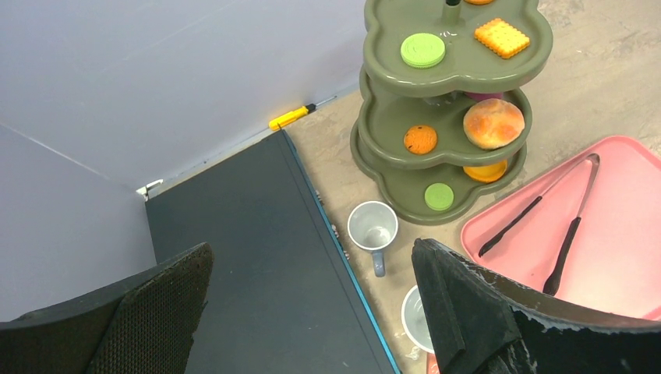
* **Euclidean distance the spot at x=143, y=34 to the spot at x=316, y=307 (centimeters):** 45
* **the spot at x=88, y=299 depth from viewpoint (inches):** 3
